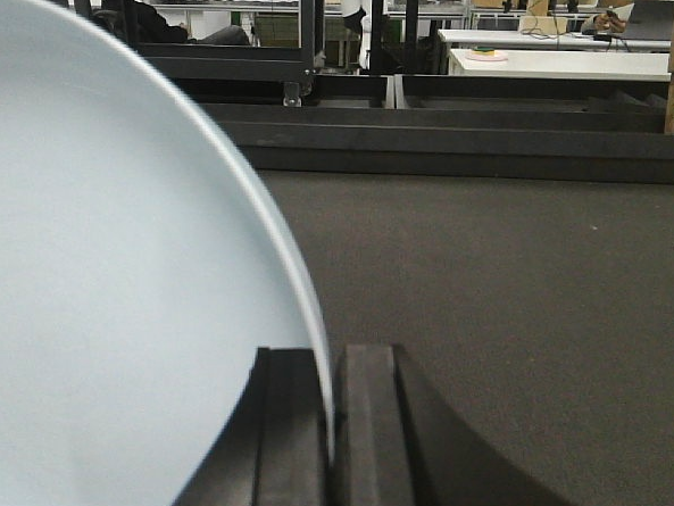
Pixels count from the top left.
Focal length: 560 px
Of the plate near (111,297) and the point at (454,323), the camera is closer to the plate near (111,297).
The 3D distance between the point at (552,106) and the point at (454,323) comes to 125.0 centimeters.
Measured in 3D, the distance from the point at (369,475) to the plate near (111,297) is 11.6 centimeters.
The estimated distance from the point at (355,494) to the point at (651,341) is 56.1 centimeters.
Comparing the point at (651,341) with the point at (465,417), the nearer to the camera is the point at (465,417).
